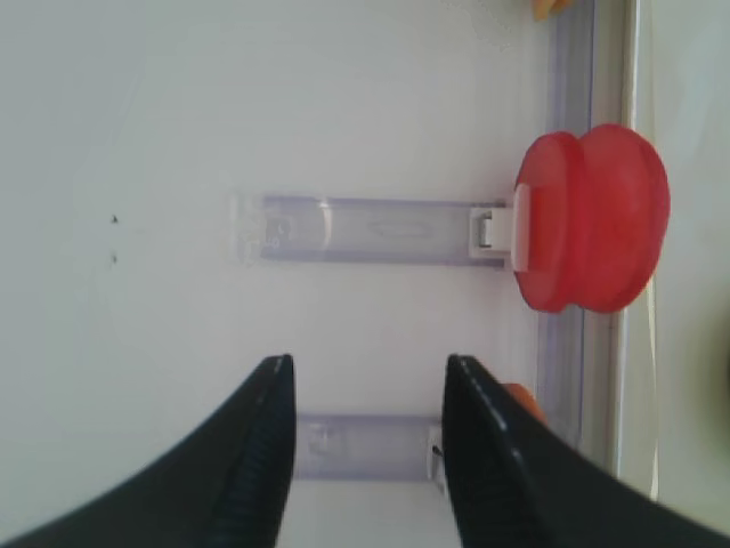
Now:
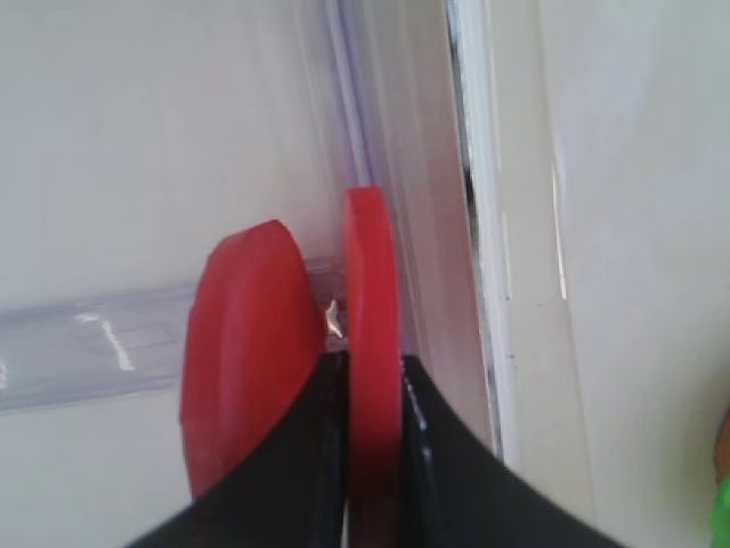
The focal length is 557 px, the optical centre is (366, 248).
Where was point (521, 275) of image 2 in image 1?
hidden
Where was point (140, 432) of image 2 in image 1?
[386, 295]
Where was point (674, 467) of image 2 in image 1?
[708, 376]
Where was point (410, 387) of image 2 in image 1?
on the gripper
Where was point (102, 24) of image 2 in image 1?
[452, 61]
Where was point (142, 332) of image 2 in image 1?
[412, 226]
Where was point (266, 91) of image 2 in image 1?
[522, 108]
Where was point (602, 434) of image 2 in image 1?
[667, 344]
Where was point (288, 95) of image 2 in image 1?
[532, 111]
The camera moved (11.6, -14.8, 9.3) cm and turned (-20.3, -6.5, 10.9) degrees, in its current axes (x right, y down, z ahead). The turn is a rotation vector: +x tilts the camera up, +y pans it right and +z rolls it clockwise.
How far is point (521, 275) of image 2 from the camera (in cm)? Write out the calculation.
Match in image 1: hidden, so can't triangulate
Estimated depth ≈ 16.5 cm
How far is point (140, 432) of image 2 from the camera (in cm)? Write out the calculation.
Match in image 1: (386, 295)
Lens distortion: small
With the camera's turn undone = (386, 295) rotated by (20.3, 6.5, -10.9) degrees = (441, 83)
Parallax in y = 83 - 432 = -349 px
Pixels from centre = 83 - 248 = -165 px
Depth = (focal length × move down - pixels from centre × move ahead) / parallax = (557 × (-14.8) - (-165) × 9.3) / (-349) = (-8243.6 - (-1534.5)) / (-349) = -6709.1 / (-349) = 19.2 cm
